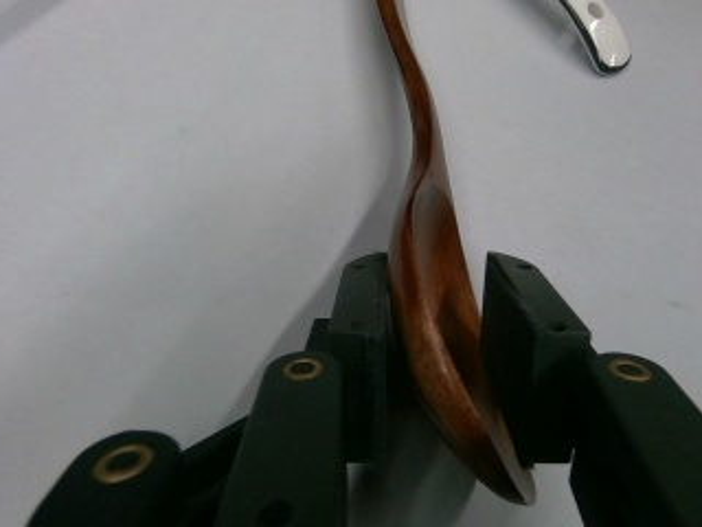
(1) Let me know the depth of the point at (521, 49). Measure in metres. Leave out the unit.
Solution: 0.161
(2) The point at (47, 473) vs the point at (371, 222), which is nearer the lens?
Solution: point at (47, 473)
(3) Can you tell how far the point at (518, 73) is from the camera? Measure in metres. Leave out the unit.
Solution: 0.155
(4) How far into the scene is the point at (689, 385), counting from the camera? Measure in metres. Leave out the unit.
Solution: 0.112
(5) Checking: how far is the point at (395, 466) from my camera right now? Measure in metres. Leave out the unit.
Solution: 0.101
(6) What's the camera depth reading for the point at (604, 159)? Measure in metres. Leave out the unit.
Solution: 0.142
